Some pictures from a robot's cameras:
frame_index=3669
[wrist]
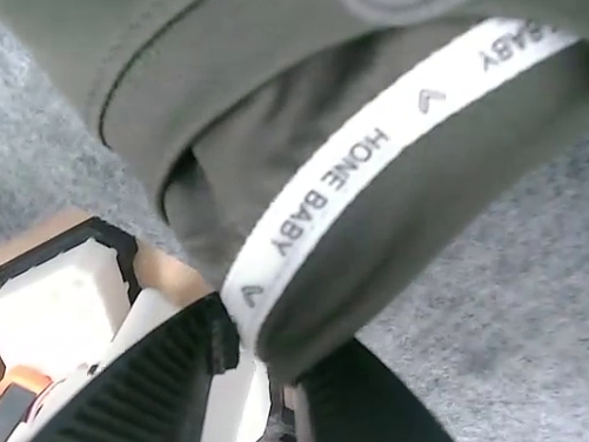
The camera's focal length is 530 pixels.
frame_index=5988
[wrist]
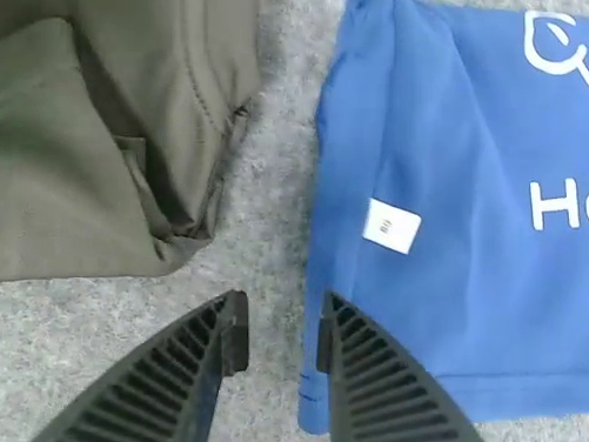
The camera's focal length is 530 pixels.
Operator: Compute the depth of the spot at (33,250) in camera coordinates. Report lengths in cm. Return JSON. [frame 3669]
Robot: {"result_cm": 17.9}
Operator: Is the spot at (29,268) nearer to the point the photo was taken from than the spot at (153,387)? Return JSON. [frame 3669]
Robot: {"result": false}
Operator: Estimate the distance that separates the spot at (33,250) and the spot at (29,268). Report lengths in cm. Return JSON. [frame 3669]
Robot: {"result_cm": 0.8}
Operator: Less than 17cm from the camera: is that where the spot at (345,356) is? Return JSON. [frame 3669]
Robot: {"result": true}
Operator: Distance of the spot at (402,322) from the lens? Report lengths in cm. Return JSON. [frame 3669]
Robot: {"result_cm": 17.4}
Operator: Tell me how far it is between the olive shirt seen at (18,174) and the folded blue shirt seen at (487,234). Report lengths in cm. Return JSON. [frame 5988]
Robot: {"result_cm": 16.0}
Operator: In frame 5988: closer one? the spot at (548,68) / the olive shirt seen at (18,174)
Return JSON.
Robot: {"result": "olive shirt seen at (18,174)"}
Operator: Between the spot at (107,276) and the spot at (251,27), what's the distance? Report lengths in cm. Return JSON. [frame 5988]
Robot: {"result_cm": 10.0}
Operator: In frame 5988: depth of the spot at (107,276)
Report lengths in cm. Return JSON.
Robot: {"result_cm": 18.2}
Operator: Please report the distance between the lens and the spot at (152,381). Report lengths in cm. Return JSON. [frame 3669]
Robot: {"result_cm": 9.7}
